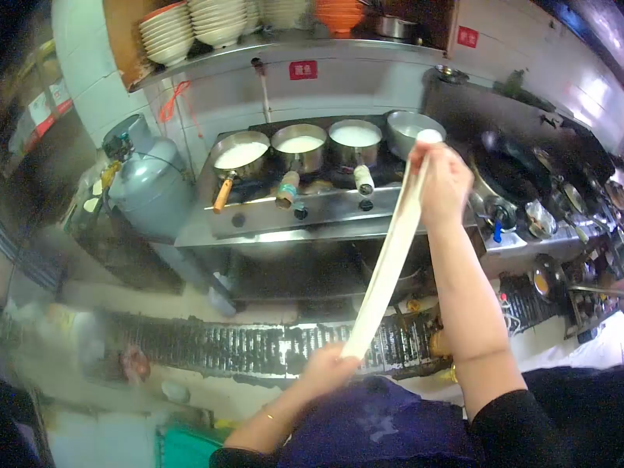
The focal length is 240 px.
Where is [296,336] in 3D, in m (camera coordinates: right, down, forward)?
(-0.099, 0.599, 1.326)

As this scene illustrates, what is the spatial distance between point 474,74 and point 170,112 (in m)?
1.624

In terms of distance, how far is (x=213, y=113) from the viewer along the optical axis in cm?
117.4

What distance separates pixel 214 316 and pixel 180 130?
3.656 ft

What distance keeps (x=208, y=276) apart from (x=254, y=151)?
0.751 metres

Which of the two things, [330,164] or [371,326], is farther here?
[330,164]

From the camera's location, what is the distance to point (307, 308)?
1.359 m

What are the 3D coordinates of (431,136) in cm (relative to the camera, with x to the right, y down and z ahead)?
(16.7, -14.0, 29.0)

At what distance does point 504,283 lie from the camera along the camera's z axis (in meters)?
1.292

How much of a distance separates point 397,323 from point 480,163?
39.10 inches

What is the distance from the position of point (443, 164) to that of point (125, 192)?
1.068 metres

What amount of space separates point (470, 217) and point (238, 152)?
957 millimetres

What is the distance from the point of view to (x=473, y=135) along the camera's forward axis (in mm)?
915

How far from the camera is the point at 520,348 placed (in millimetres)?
903

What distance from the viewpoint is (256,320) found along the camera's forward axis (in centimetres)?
139.9

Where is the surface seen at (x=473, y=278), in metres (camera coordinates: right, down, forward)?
(0.208, 0.059, 0.258)

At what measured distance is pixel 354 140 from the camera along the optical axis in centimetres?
74.8

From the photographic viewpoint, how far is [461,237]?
10.38 inches

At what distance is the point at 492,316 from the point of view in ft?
0.805
